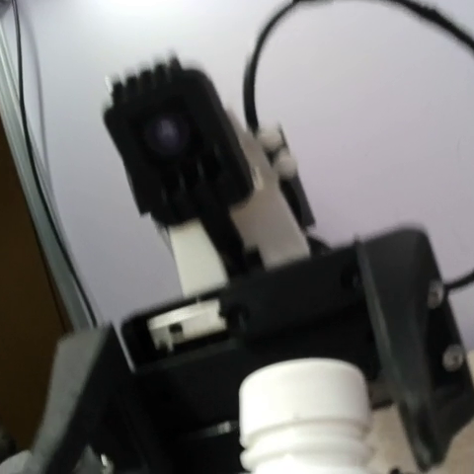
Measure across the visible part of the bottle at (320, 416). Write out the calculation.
Real size ~ 2.5 cm
Edge pixels: (239, 416), (371, 416)
Size in the image = 371 - 239 = 132 px
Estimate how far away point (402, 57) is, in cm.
70.6
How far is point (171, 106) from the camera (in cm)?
14.6
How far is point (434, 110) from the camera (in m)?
0.721
